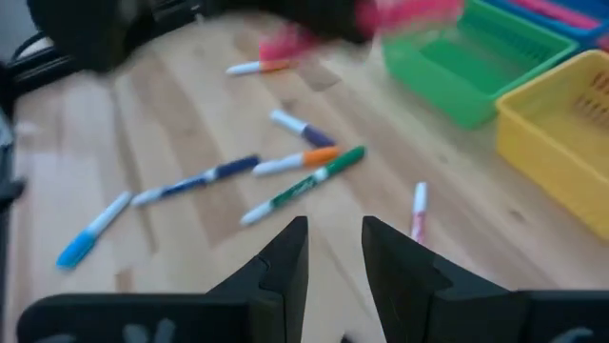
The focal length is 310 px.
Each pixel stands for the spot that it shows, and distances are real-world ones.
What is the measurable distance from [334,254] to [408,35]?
0.272m

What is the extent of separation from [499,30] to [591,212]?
0.205 metres

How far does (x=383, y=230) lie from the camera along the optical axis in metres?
0.092

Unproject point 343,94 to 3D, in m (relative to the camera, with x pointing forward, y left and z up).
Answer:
(0.365, -0.046, 0.092)

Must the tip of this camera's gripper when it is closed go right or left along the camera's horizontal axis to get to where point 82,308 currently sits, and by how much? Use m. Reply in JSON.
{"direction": "left", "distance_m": 0.037}

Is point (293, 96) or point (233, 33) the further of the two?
point (233, 33)

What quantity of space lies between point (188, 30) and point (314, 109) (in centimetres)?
29.6

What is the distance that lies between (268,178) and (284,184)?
0.062 feet

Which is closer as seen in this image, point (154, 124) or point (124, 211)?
point (124, 211)

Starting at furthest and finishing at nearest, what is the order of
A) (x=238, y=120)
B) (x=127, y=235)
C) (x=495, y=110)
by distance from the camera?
(x=238, y=120)
(x=127, y=235)
(x=495, y=110)

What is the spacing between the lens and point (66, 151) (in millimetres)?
382

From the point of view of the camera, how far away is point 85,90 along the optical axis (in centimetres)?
45.2

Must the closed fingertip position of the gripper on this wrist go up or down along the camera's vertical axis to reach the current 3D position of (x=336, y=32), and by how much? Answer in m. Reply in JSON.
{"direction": "up", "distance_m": 0.084}

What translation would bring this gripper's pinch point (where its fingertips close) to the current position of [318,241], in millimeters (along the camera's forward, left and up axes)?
(159, -1, -41)

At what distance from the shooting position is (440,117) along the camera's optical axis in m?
0.326

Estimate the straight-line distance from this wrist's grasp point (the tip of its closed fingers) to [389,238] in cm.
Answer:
2.7

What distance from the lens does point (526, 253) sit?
237mm

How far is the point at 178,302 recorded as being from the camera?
36 mm

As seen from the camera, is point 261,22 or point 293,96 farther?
point 261,22

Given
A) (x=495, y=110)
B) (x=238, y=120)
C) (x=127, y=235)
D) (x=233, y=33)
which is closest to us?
(x=495, y=110)

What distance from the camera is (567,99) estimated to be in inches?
11.50

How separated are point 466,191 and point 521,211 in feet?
0.146

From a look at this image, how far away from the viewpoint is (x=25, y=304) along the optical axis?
0.275 metres

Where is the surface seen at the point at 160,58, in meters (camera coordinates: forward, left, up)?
(0.469, 0.221, 0.174)

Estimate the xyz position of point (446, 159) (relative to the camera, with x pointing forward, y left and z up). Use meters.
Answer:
(0.295, -0.136, 0.013)

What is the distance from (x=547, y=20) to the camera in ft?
1.162

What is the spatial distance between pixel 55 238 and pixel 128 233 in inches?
3.23
